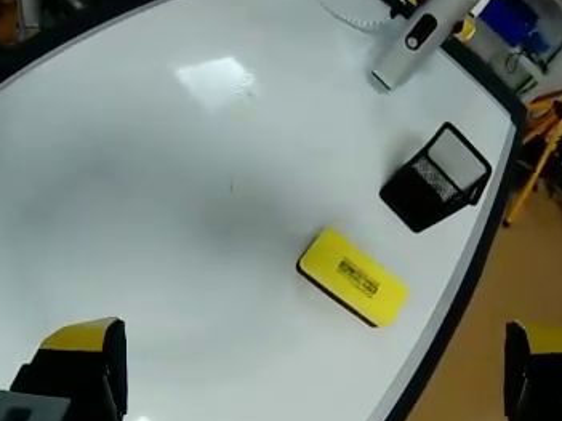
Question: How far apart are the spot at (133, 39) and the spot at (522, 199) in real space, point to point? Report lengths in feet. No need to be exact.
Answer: About 6 ft, straight-line.

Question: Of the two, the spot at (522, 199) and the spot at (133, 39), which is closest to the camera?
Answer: The spot at (133, 39), it seems.

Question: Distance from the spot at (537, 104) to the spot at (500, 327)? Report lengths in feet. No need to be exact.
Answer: Looks like 4 ft.

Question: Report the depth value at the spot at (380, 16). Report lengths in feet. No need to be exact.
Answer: It's roughly 2 ft from the lens.

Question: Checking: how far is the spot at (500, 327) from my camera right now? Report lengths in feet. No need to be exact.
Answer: The camera is 4 ft from the spot at (500, 327).

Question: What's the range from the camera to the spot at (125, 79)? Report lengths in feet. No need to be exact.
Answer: I'd estimate 1 ft.

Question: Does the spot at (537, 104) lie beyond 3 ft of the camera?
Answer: Yes.

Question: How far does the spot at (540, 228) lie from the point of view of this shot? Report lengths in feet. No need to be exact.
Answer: Roughly 5 ft from the viewpoint.

